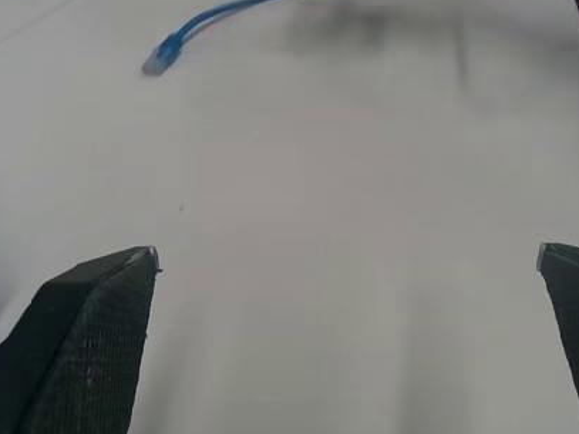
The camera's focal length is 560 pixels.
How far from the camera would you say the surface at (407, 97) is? Approximately 31.4 centimetres.
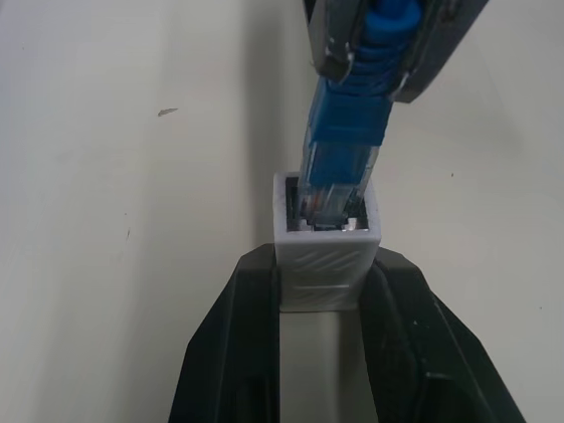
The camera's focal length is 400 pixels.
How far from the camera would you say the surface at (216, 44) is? Approximately 15.2 centimetres.
